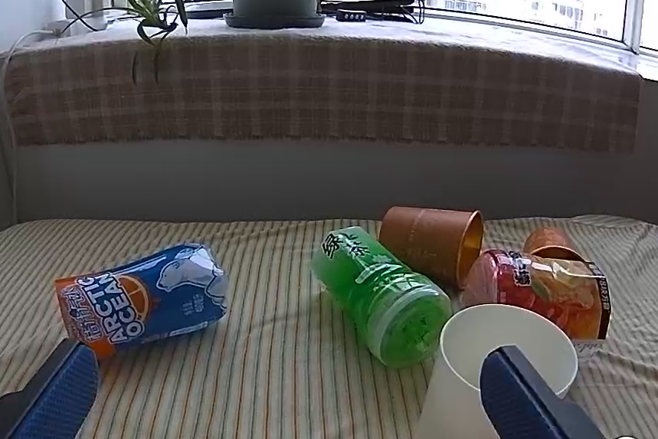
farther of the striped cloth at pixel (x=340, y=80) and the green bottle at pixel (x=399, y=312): striped cloth
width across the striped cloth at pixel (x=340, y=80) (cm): 13.7
